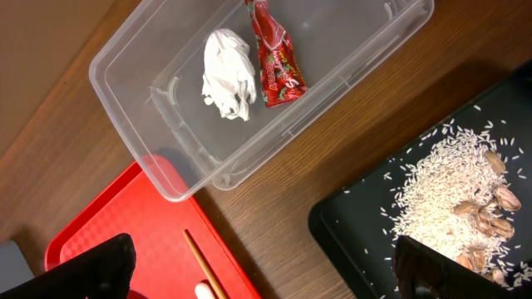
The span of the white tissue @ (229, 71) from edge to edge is 59 millimetres.
